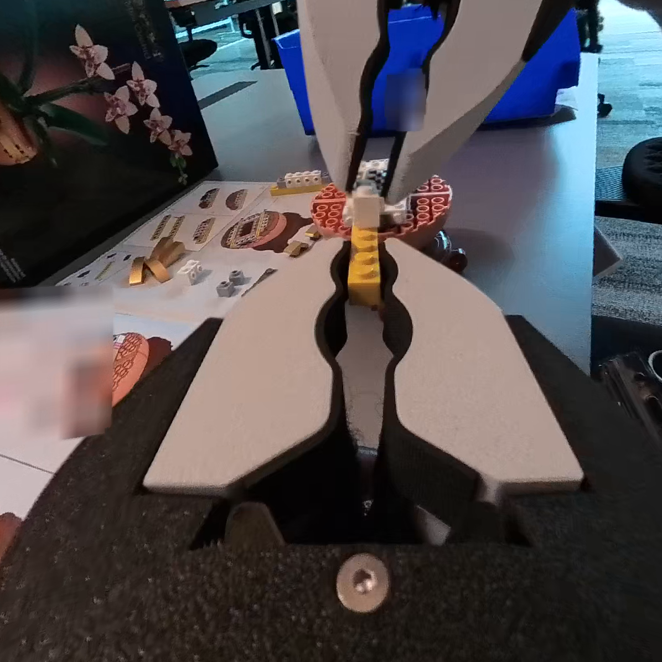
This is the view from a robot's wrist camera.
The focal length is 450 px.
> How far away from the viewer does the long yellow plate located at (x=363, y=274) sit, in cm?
11.1 centimetres
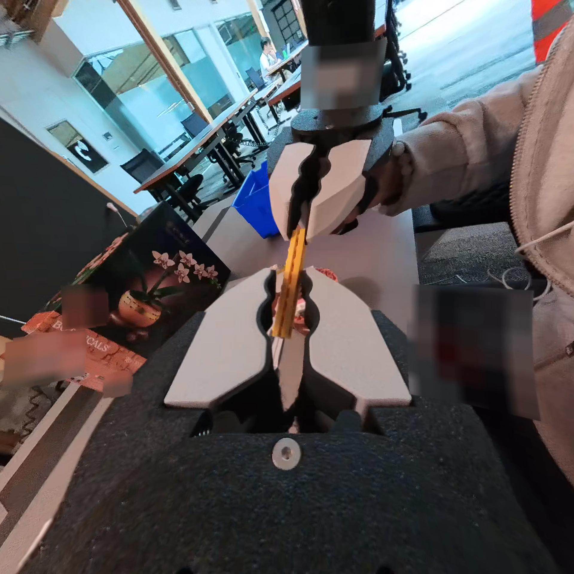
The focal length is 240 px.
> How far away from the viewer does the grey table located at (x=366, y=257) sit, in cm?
35.8 centimetres
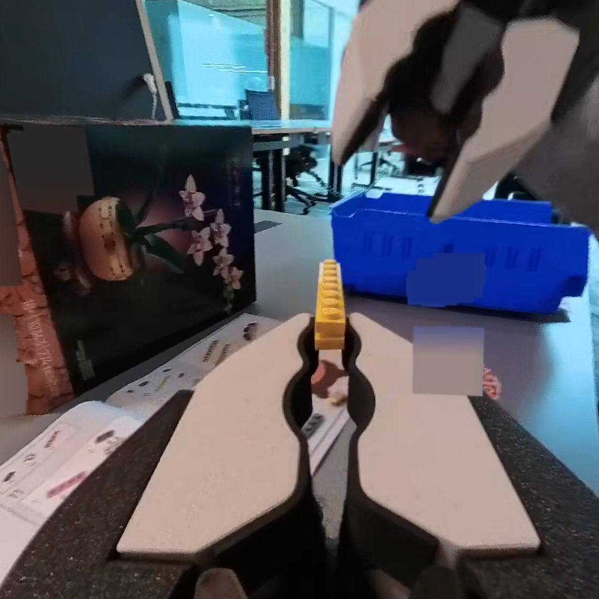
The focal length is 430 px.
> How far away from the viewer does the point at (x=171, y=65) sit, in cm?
520.0 centimetres
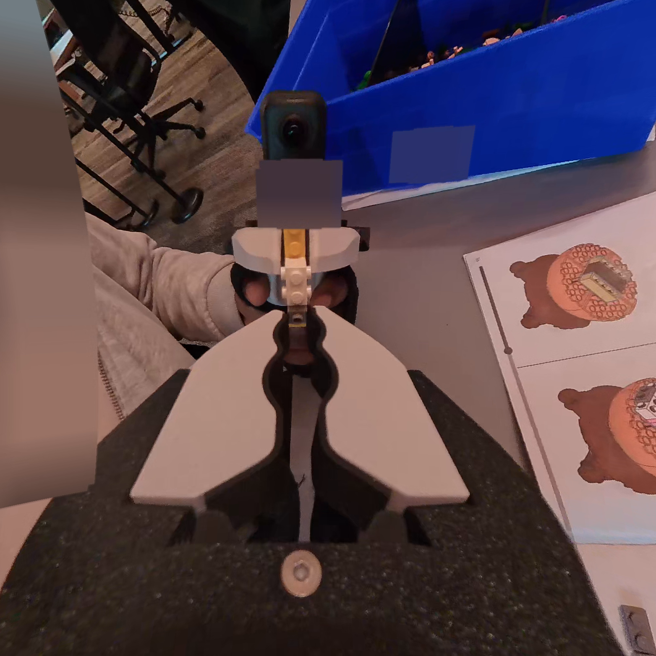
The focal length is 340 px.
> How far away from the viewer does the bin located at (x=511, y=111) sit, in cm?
23.6 centimetres
